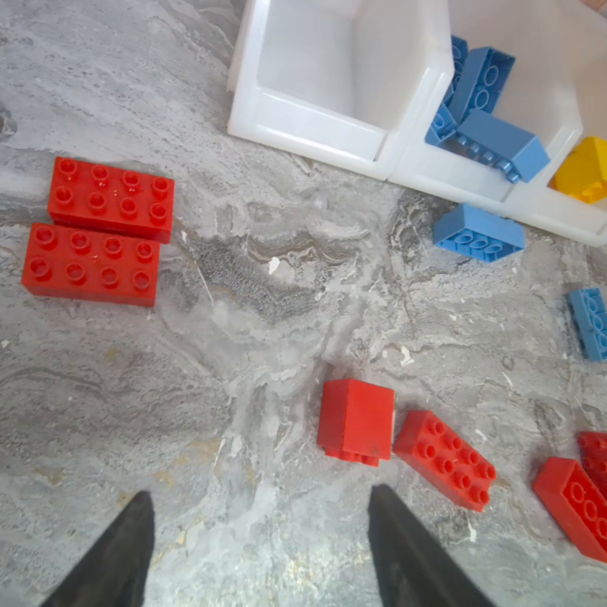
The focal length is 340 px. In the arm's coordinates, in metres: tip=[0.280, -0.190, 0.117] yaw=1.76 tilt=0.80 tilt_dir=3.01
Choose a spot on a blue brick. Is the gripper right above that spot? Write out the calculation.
Blue brick: at (502, 146)
Where the gripper would land: (198, 463)
Offset right in the picture ≈ 0.205 m
Offset up in the picture ≈ 0.202 m
Picture right, in the arm's axes = (cos(yaw), sin(yaw)) = (cos(1.76), sin(1.76)) = (-0.188, 0.982)
Picture up, in the arm's axes = (-sin(yaw), cos(yaw)) = (-0.982, -0.188)
Move = offset right × picture right + offset up × picture up = 0.205 × (-0.188, 0.982) + 0.202 × (-0.982, -0.188) = (-0.237, 0.163) m
New position = tip + move = (0.280, -0.190) + (-0.237, 0.163) = (0.043, -0.027) m
Distance to move = √((-0.237)² + 0.163²) = 0.288 m
Lined up (within 0.02 m)? 0.288 ≥ 0.02, so no
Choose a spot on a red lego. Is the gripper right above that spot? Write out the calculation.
Red lego: at (104, 199)
Where the gripper would land: (198, 463)
Offset right in the picture ≈ -0.061 m
Offset up in the picture ≈ 0.130 m
Picture right, in the arm's axes = (cos(yaw), sin(yaw)) = (cos(1.76), sin(1.76)) = (-0.188, 0.982)
Picture up, in the arm's axes = (-sin(yaw), cos(yaw)) = (-0.982, -0.188)
Move = offset right × picture right + offset up × picture up = -0.061 × (-0.188, 0.982) + 0.130 × (-0.982, -0.188) = (-0.116, -0.084) m
New position = tip + move = (0.280, -0.190) + (-0.116, -0.084) = (0.164, -0.274) m
Distance to move = √((-0.116)² + (-0.084)²) = 0.143 m
Lined up (within 0.02 m)? 0.143 ≥ 0.02, so no
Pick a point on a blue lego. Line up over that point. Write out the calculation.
Blue lego: at (472, 232)
Where the gripper would land: (198, 463)
Offset right in the picture ≈ 0.204 m
Offset up in the picture ≈ 0.153 m
Picture right, in the arm's axes = (cos(yaw), sin(yaw)) = (cos(1.76), sin(1.76)) = (-0.188, 0.982)
Picture up, in the arm's axes = (-sin(yaw), cos(yaw)) = (-0.982, -0.188)
Move = offset right × picture right + offset up × picture up = 0.204 × (-0.188, 0.982) + 0.153 × (-0.982, -0.188) = (-0.189, 0.172) m
New position = tip + move = (0.280, -0.190) + (-0.189, 0.172) = (0.091, -0.018) m
Distance to move = √((-0.189)² + 0.172²) = 0.256 m
Lined up before moving (within 0.02 m)? 0.256 ≥ 0.02, so no
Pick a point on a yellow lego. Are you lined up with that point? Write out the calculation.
Yellow lego: at (590, 178)
Where the gripper would land: (198, 463)
Offset right in the picture ≈ 0.305 m
Offset up in the picture ≈ 0.200 m
Picture right, in the arm's axes = (cos(yaw), sin(yaw)) = (cos(1.76), sin(1.76)) = (-0.188, 0.982)
Picture up, in the arm's axes = (-sin(yaw), cos(yaw)) = (-0.982, -0.188)
Move = offset right × picture right + offset up × picture up = 0.305 × (-0.188, 0.982) + 0.200 × (-0.982, -0.188) = (-0.254, 0.262) m
New position = tip + move = (0.280, -0.190) + (-0.254, 0.262) = (0.026, 0.072) m
Distance to move = √((-0.254)² + 0.262²) = 0.365 m
Lined up (within 0.02 m)? 0.365 ≥ 0.02, so no
